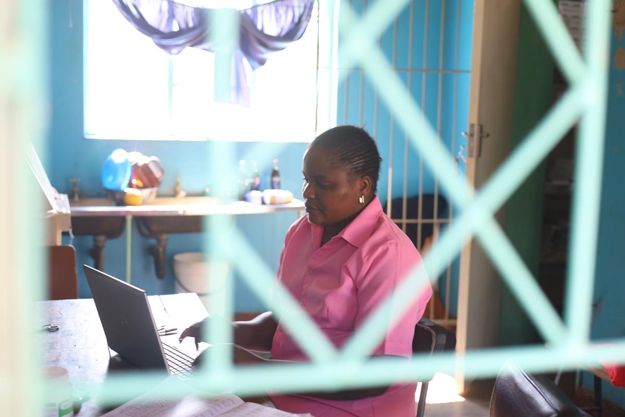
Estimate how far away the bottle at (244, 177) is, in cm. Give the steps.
Edges: (244, 160), (243, 200)
Physical span ≈ 27.1 cm
Span in the image = sqrt((244 - 243)^2 + (200 - 160)^2) = 40 px
Focal length ≈ 610 px
Depth = focal length * physical span / span in the image = 610 * 27.1 / 40 = 413.3 cm
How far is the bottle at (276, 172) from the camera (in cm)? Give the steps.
Edges: (275, 158), (275, 189)
Physical span ≈ 21.6 cm
Span in the image = 189 - 158 = 31 px
Depth = focal length * physical span / span in the image = 610 * 21.6 / 31 = 425.0 cm
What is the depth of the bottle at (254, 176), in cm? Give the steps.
Edges: (255, 161), (255, 190)
Physical span ≈ 19.7 cm
Span in the image = 190 - 161 = 29 px
Depth = focal length * physical span / span in the image = 610 * 19.7 / 29 = 414.4 cm
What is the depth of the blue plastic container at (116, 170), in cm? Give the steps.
Edges: (116, 149), (116, 190)
Physical span ≈ 25.9 cm
Span in the image = 190 - 149 = 41 px
Depth = focal length * physical span / span in the image = 610 * 25.9 / 41 = 385.3 cm
